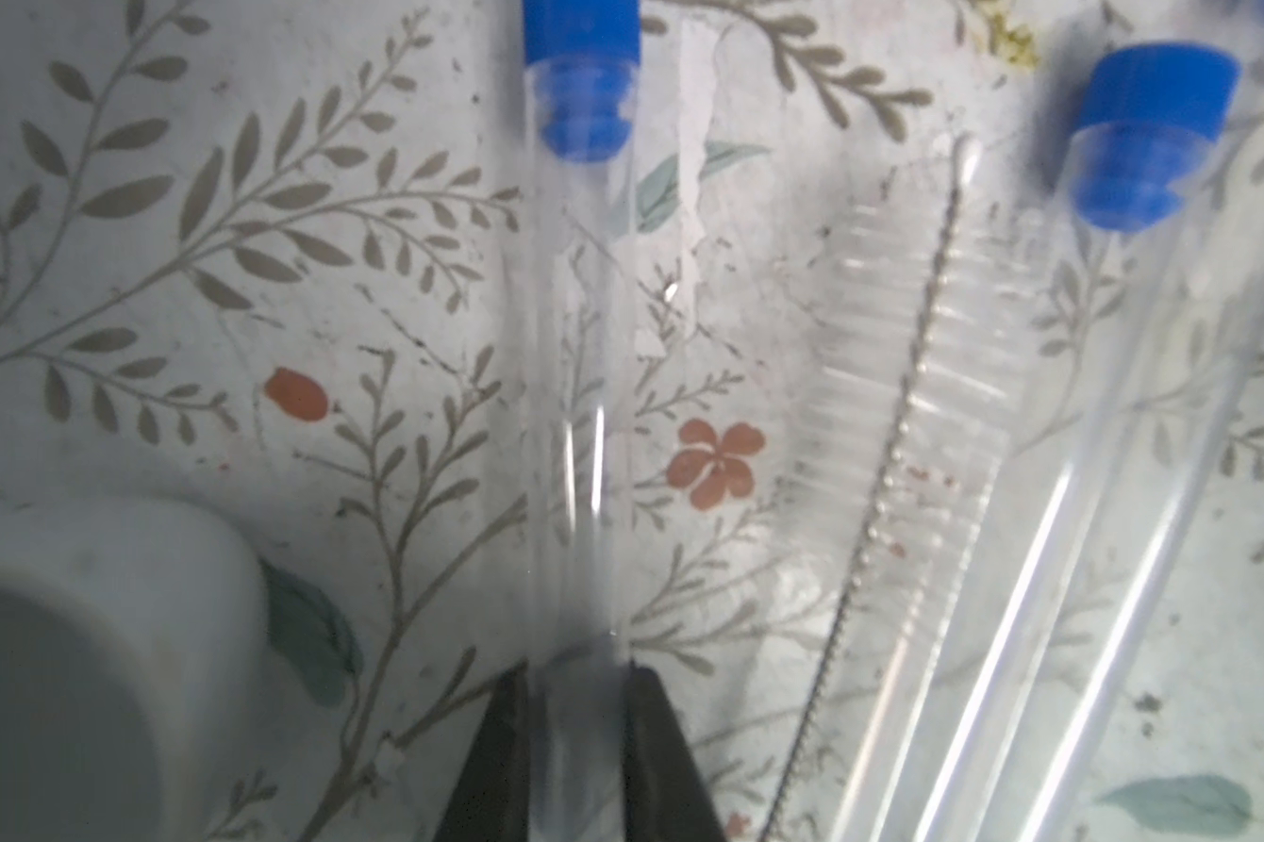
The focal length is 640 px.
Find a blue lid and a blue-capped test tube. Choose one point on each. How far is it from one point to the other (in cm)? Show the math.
Blue lid: pixel (1168, 81), depth ~ 8.1 cm
Blue-capped test tube: pixel (576, 722), depth ~ 9.1 cm
Gap across the image ~ 11.1 cm
Depth gap = 9.1 - 8.1 = 1.0 cm
Straight-line distance = sqrt(gap across the image**2 + depth gap**2) = sqrt(11.1**2 + 1.0**2) = 11.1 cm
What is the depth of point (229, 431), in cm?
9.3
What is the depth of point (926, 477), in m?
0.097
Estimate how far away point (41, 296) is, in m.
0.090
